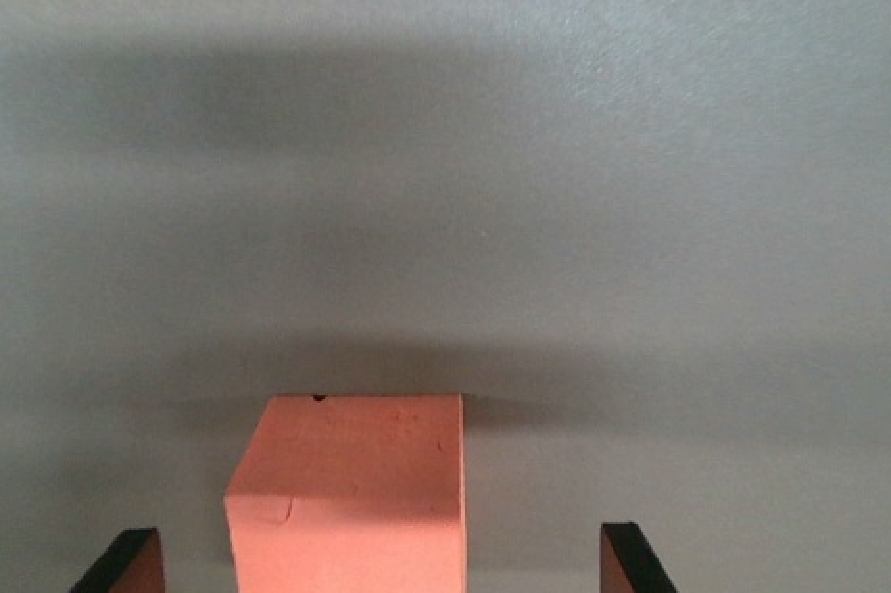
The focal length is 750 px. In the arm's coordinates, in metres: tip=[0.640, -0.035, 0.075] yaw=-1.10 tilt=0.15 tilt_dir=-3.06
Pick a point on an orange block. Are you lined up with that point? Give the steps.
Orange block: at (344, 511)
Spot straight below the gripper: (398, 465)
Gap right in the image ≈ -0.013 m
Gap up in the image ≈ -0.005 m
Image right, in the arm's axes = (cos(yaw), sin(yaw)) = (cos(-1.10), sin(-1.10)) = (0.454, -0.891)
Image up, in the arm's axes = (-sin(yaw), cos(yaw)) = (0.891, 0.454)
Move = gap right · image right + gap up · image up = -0.013 · (0.454, -0.891) + (-0.005) · (0.891, 0.454) = (-0.010, 0.009) m
New position = tip + move = (0.640, -0.035) + (-0.010, 0.009) = (0.630, -0.026) m
Length of the move = √((-0.010)² + 0.009²) = 0.013 m
Lined up (within 0.02 m)? 0.013 < 0.02, so yes
